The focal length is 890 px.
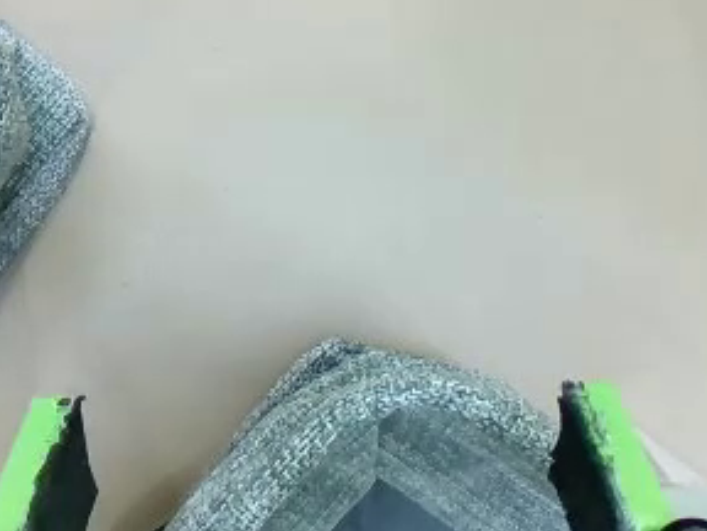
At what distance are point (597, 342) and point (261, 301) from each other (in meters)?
0.113

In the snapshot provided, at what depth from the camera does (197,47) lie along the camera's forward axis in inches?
10.58

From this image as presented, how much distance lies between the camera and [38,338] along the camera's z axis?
0.844 ft

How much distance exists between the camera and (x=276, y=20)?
0.274 metres

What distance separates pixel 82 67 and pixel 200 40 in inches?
1.50

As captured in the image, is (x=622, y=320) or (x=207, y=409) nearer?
(x=207, y=409)

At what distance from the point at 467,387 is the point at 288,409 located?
4.0cm

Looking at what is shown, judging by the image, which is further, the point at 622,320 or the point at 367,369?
the point at 622,320

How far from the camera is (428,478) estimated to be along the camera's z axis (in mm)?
271

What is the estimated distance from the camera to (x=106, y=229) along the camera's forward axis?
262 millimetres

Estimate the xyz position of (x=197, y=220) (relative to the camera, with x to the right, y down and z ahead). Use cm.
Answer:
(-4.7, -1.3, 26.8)

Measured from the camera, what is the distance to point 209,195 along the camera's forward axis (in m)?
0.268

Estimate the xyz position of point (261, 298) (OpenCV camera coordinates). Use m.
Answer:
(-0.028, 0.010, 0.271)

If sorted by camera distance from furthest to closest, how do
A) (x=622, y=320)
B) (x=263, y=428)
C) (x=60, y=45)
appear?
(x=622, y=320)
(x=60, y=45)
(x=263, y=428)

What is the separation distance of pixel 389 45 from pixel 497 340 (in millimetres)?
102

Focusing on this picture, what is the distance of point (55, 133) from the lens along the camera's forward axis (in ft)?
0.833

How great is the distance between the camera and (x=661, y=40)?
301 mm

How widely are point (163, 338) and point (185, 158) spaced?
0.181 ft

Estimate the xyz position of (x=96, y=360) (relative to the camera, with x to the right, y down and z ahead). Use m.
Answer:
(-0.077, 0.030, 0.261)

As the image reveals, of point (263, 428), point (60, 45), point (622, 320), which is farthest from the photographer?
point (622, 320)

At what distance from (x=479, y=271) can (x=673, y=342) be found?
0.253ft

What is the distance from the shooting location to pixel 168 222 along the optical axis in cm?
26.6
